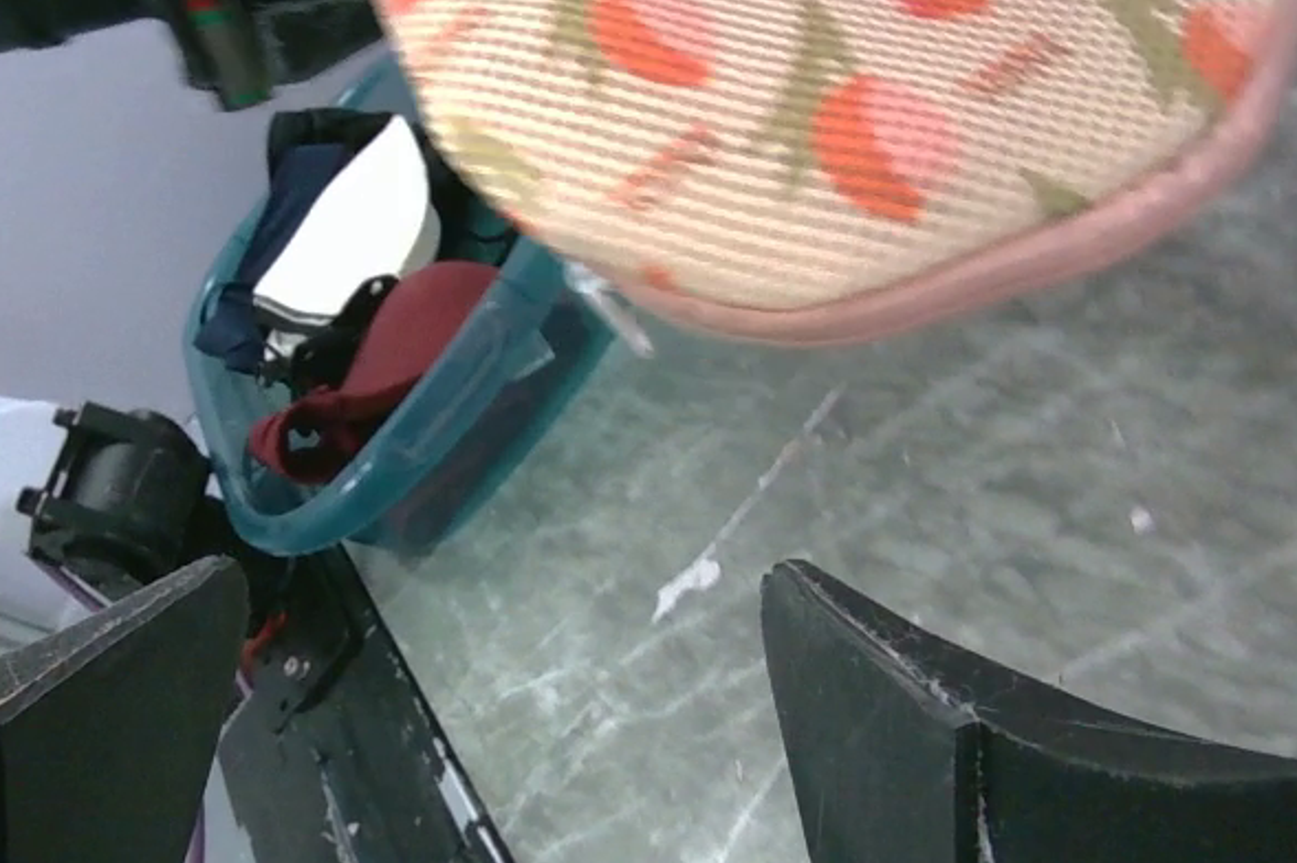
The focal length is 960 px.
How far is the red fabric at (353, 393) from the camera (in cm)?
48.2
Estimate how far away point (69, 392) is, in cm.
75.1
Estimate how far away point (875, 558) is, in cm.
31.5
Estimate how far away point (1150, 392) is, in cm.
27.8
